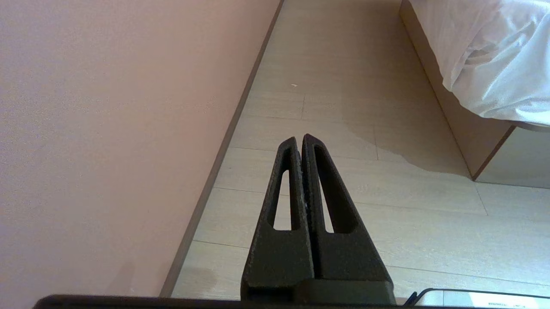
Question: Camera distance of the spot at pixel <357, 134>? [meters] Digits only.
Answer: 1.102

Question: How far away from the viewer does the spot at pixel <455, 45> sit? [meters] Digits only.
Answer: 0.741

Question: Between the spot at pixel <203, 180> and the floor near <343, 86>, which is at greater depth?
Answer: floor near <343, 86>

Question: What depth would a depth sensor at the camera report for the spot at pixel <209, 289>? [meters] Digits only.
Answer: 0.717

Question: Which is further into the scene, the spot at pixel <191, 99> or the spot at pixel <424, 151>?
Answer: spot at pixel <424, 151>

Question: Please report the distance between the lens and the spot at pixel <360, 104>. [meters] Digits only.
Answer: 1.233

